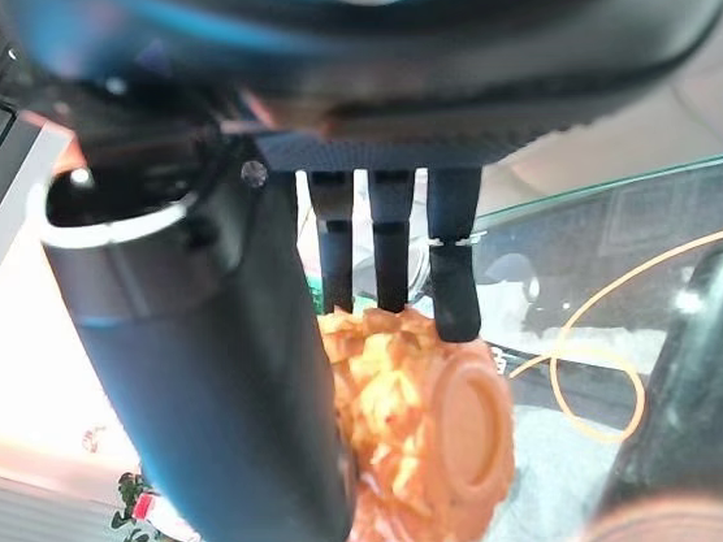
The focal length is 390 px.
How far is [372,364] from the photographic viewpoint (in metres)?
0.124

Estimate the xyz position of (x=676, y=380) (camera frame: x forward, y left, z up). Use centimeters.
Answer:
(19.5, -15.5, -5.4)

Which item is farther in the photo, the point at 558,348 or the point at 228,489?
the point at 558,348

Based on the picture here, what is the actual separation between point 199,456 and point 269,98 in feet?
0.159

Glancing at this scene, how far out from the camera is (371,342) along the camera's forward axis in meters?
0.129

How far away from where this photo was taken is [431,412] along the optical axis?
11.3 cm

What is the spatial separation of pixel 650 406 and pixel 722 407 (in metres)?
0.032

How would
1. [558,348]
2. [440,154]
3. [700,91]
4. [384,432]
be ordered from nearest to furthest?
[440,154] < [384,432] < [558,348] < [700,91]

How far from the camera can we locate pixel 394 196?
0.428ft

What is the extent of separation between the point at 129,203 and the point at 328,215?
0.097 metres

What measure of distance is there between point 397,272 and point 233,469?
10.2 centimetres

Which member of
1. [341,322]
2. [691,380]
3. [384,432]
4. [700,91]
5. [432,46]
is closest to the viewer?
[432,46]

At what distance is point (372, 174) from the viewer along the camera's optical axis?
0.418ft

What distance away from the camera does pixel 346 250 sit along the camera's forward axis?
152 millimetres

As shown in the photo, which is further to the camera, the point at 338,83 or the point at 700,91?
the point at 700,91

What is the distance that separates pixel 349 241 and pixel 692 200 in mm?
214

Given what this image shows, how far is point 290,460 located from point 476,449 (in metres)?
0.085

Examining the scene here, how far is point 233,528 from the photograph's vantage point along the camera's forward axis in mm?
64

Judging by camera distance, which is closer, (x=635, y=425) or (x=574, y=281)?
(x=635, y=425)

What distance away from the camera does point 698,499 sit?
0.165 m

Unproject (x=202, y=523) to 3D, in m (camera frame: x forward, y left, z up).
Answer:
(0.061, 0.026, -0.041)

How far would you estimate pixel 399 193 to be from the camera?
0.136 m

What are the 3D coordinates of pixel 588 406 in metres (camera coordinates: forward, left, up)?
(0.234, -0.134, -0.080)
